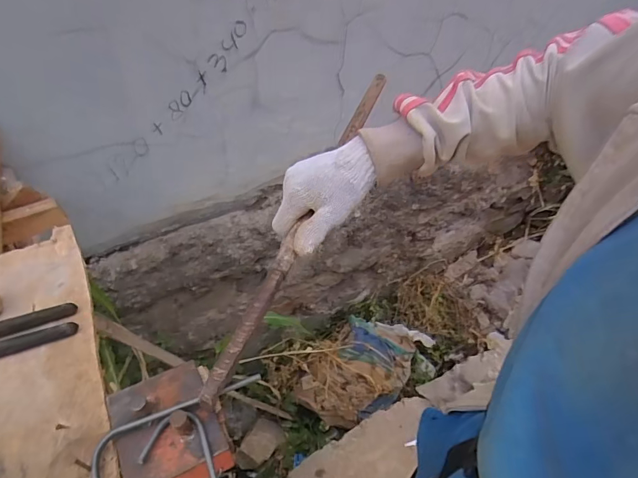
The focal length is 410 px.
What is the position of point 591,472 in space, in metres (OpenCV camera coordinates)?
(0.141, 0.123, 0.225)

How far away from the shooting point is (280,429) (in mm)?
1735

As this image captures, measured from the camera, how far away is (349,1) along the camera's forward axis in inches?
46.67

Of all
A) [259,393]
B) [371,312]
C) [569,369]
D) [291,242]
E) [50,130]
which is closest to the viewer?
[569,369]

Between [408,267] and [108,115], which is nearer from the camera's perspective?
[108,115]

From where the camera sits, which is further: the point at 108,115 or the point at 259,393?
the point at 259,393

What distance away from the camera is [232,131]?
123.4 centimetres

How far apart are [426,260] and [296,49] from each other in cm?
132.7

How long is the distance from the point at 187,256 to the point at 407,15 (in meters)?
1.032

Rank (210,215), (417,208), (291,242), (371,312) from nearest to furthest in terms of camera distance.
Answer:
(291,242) < (210,215) < (417,208) < (371,312)

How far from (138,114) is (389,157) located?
81.7 centimetres

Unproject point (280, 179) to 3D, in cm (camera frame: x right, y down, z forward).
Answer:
(-14.4, -20.9, 147.1)

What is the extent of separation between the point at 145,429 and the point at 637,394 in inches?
14.05

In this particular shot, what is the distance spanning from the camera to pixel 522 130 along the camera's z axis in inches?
17.90

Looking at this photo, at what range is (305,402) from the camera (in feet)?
5.929

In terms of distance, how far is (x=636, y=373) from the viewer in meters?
0.204

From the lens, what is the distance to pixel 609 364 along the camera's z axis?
223 millimetres

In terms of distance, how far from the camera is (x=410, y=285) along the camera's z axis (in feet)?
6.883

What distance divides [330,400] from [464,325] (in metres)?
0.817

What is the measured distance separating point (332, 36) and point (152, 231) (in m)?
0.808

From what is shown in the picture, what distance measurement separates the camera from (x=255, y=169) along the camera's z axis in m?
1.389

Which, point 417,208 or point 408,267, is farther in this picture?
point 408,267

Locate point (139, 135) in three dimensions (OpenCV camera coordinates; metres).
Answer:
(-0.480, -0.274, 1.075)
